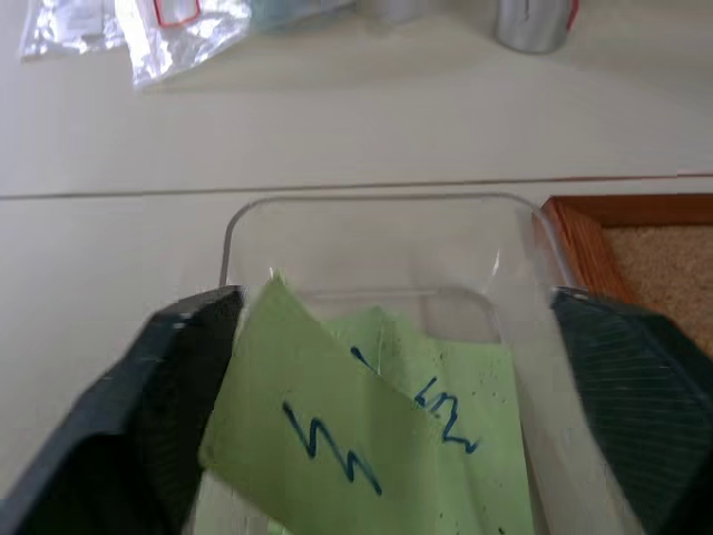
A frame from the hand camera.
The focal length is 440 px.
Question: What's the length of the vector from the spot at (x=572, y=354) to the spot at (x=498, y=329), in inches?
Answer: Estimated: 3.6 in.

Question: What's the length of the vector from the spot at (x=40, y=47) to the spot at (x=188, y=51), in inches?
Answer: Estimated: 5.5 in.

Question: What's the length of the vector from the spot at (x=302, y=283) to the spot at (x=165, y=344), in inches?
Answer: Estimated: 5.1 in.

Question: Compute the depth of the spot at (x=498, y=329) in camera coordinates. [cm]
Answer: Depth: 18.1 cm.

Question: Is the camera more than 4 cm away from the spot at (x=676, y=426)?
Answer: Yes.

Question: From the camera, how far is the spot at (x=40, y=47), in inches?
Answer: Around 12.9 in.

